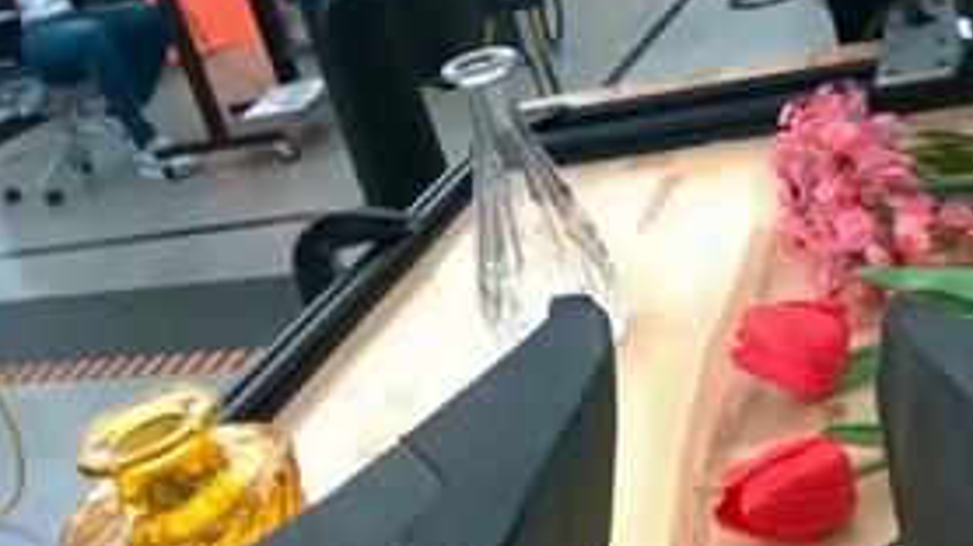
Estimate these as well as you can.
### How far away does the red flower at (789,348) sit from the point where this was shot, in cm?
44.1

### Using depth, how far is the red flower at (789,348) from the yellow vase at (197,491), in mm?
217

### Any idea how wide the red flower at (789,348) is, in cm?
4.5

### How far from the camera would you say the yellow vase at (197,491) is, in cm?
34.0

